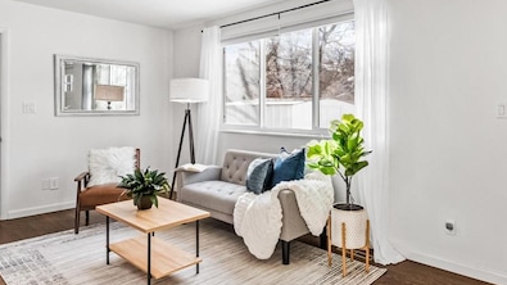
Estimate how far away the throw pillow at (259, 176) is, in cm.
360.5
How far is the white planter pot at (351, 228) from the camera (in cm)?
290.5
